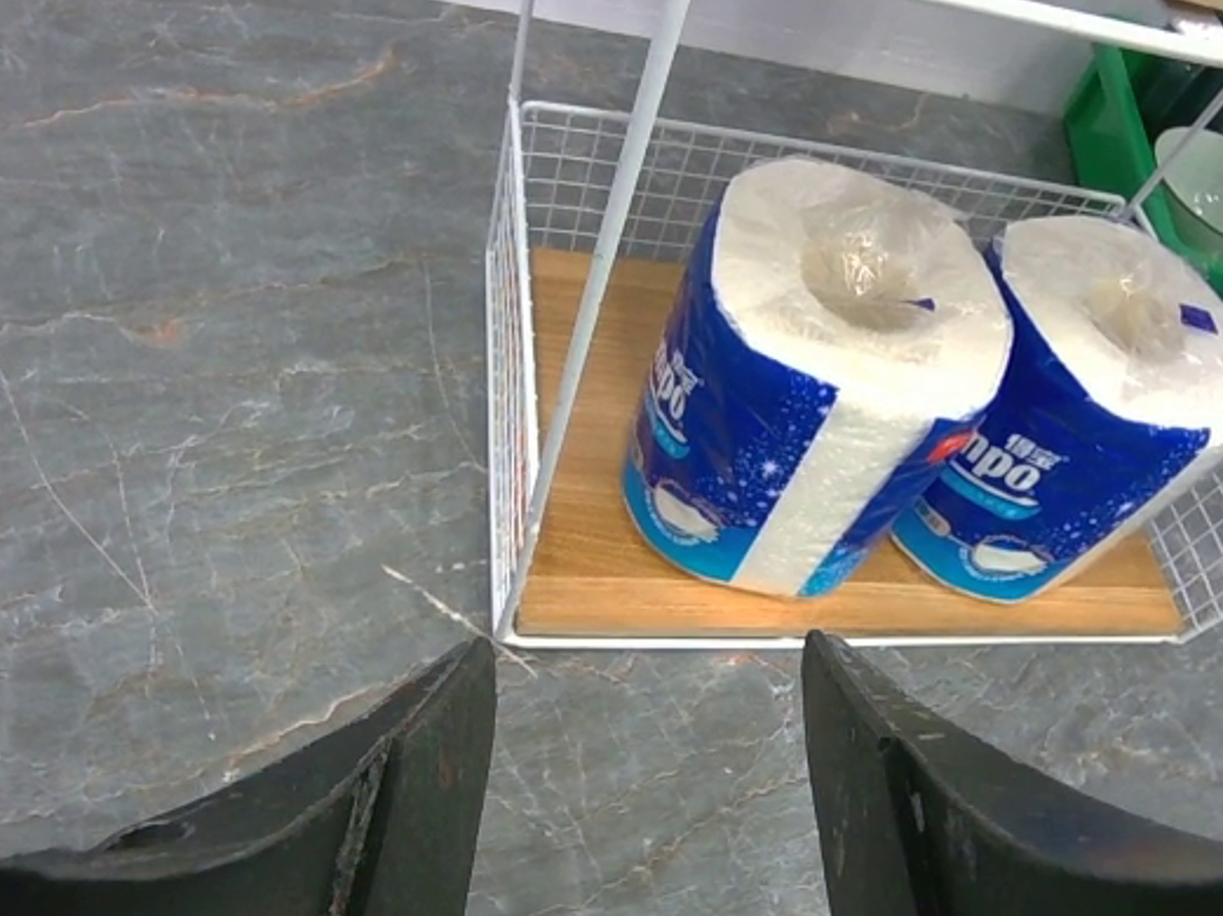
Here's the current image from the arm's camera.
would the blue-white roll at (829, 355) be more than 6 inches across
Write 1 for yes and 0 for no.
0
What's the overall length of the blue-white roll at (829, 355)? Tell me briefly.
around 5.7 inches
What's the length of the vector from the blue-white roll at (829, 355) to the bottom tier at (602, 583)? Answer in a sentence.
The distance is about 4.8 inches.
